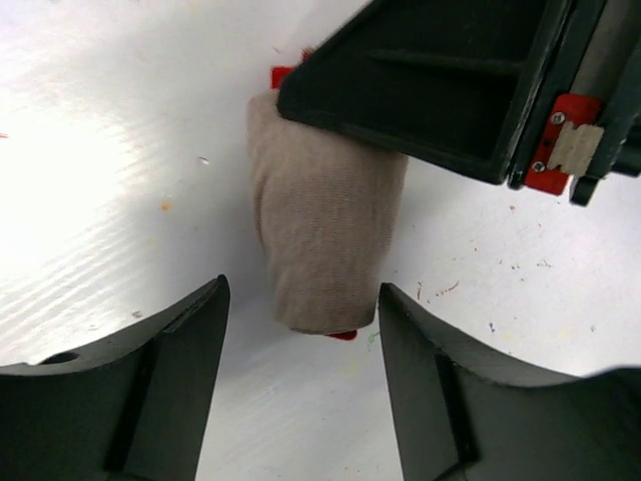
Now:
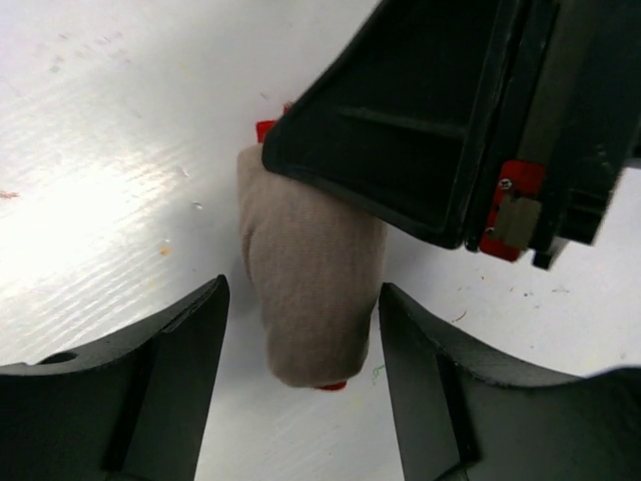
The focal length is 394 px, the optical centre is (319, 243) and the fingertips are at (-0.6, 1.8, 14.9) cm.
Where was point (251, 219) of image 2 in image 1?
[266, 165]
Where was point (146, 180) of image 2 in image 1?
[148, 130]
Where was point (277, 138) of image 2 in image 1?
[298, 83]
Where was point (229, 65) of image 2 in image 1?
[242, 11]
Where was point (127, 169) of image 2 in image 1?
[128, 117]
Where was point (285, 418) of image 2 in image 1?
[283, 382]
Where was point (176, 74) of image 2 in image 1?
[185, 16]
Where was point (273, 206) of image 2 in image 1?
[291, 152]
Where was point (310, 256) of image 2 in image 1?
[332, 202]
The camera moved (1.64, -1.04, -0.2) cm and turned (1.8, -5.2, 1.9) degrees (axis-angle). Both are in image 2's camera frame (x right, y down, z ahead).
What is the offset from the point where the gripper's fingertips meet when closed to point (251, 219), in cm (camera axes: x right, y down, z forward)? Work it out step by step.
Same point in image 1: (266, 165)
Lens distortion: small
With the camera's turn undone = (266, 165) rotated by (-1.8, 5.2, -1.9) degrees = (300, 180)
Disparity in x = 300 - 251 = 49 px
Pixels from centre = 300 - 319 = -19 px
Depth = (focal length · move right - pixels from centre · move ahead) / disparity = (394 · 1.64 - (-19) · (-0.2)) / 49 = (646.16 - 3.8) / 49 = 642.36 / 49 = 13.1 cm
Right of the camera = (x - centre x) · depth / focal length = (251 - 319) · 13.1 / 394 = -2.3 cm
Down from the camera = (y - centre y) · depth / focal length = (219 - 243) · 13.1 / 394 = -0.8 cm
From the fingertips = (right, down, depth) - fingertips = (-2.3, -0.8, 13.1) - (-0.6, 1.8, 14.9) = (-1.7, -2.6, -1.8) cm
Between the fingers? no
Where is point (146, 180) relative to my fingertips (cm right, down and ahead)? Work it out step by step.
Same point in image 1: (148, 130)
Lens distortion: small
With the camera's turn undone = (148, 130) rotated by (-1.8, 5.2, -1.9) degrees = (187, 152)
Disparity in x = 187 - 146 = 41 px
Pixels from centre = 187 - 319 = -132 px
Depth = (focal length · move right - pixels from centre · move ahead) / disparity = (394 · 1.64 - (-132) · (-0.2)) / 41 = (646.16 - 26.4) / 41 = 619.76 / 41 = 15.1 cm
Right of the camera = (x - centre x) · depth / focal length = (146 - 319) · 15.1 / 394 = -6.6 cm
Down from the camera = (y - centre y) · depth / focal length = (180 - 243) · 15.1 / 394 = -2.4 cm
From the fingertips = (right, down, depth) - fingertips = (-6.6, -2.4, 15.1) - (-0.6, 1.8, 14.9) = (-6.0, -4.2, 0.2) cm
Between the fingers? no
